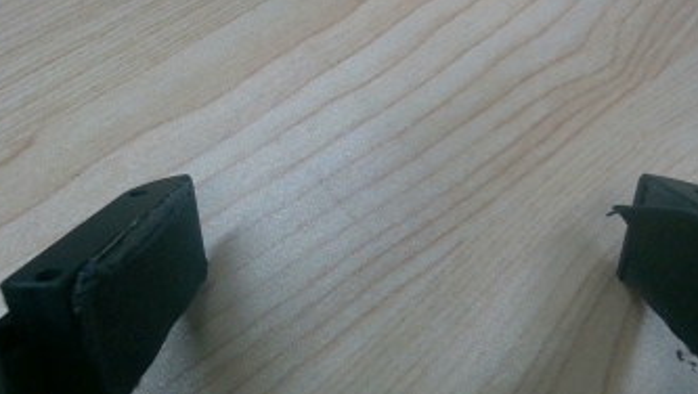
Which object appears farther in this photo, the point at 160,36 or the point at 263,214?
the point at 160,36

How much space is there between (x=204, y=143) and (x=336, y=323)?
5.7cm

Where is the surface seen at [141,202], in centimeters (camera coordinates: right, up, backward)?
(-3.6, -0.1, -8.1)

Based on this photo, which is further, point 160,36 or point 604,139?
point 160,36

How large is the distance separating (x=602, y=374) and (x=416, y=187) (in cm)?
5.8

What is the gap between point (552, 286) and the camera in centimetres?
10.0

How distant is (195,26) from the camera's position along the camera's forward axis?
135mm

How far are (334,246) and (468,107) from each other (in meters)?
0.051

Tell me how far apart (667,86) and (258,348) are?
124 millimetres

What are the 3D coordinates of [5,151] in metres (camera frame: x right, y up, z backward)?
(-0.088, 0.011, -0.122)

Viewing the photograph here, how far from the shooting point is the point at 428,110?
11.9 cm

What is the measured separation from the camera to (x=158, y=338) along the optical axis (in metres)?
0.077

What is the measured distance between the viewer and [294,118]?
12.1 cm

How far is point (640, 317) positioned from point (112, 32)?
15.7cm

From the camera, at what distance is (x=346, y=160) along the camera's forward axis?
0.115m

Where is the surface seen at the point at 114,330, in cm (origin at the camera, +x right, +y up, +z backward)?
(-3.3, -1.9, -6.5)

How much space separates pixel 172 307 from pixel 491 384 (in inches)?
2.56

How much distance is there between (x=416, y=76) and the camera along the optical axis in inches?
4.85

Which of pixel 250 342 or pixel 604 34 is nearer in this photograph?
pixel 250 342

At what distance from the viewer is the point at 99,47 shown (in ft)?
0.439

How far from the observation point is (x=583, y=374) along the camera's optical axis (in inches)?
3.64
